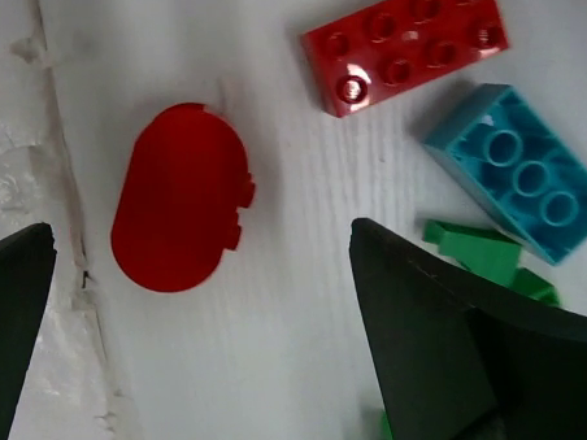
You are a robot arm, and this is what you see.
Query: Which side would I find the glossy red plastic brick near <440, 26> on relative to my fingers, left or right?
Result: right
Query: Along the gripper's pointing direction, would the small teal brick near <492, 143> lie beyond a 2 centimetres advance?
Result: yes
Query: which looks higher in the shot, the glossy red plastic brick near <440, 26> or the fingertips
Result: the glossy red plastic brick near <440, 26>
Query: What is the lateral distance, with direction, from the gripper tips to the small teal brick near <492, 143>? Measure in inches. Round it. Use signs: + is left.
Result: -4
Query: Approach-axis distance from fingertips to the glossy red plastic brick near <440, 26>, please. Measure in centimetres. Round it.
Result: 6
